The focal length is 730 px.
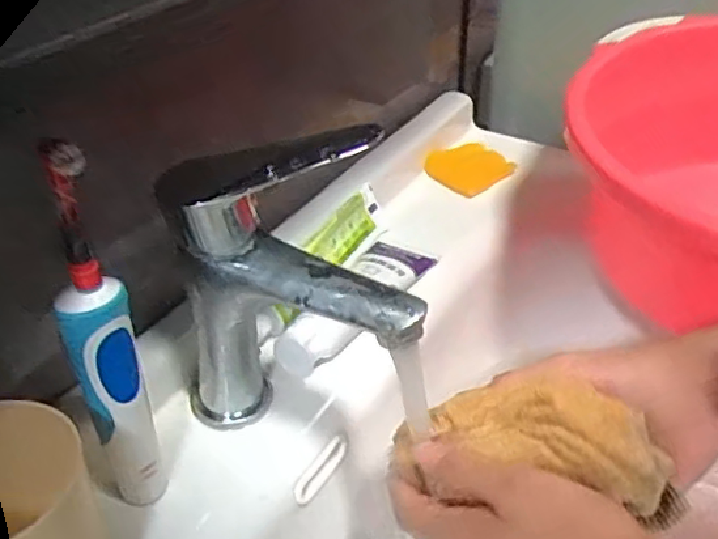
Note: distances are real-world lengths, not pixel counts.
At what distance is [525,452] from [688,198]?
1.061ft

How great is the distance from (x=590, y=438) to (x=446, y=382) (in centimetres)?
22.9

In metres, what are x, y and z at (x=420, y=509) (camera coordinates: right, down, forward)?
(0.032, 0.124, 0.377)

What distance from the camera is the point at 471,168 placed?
0.656 m

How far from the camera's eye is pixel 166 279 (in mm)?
463

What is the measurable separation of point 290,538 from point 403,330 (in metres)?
0.196

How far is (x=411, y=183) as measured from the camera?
26.40 inches

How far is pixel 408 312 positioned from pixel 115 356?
136 mm

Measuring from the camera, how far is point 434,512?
36.8 centimetres

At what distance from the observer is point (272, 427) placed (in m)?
0.452

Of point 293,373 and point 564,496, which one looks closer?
point 564,496

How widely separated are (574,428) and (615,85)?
30.3cm

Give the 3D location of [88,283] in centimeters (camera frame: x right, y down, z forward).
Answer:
(-11.4, 0.6, 30.9)

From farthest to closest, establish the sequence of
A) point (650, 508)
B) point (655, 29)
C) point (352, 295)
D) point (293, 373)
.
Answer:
point (655, 29) → point (293, 373) → point (650, 508) → point (352, 295)

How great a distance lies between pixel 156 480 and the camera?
0.392m

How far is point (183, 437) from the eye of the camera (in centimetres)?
43.4

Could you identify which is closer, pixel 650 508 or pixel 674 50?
pixel 650 508

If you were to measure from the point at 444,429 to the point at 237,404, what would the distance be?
125mm

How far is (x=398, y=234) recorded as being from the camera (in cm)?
68.1

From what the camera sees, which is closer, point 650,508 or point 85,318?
point 85,318

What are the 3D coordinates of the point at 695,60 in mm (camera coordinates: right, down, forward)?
(269, -167, 586)

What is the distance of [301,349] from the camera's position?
455 mm

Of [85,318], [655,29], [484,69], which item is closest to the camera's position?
[85,318]
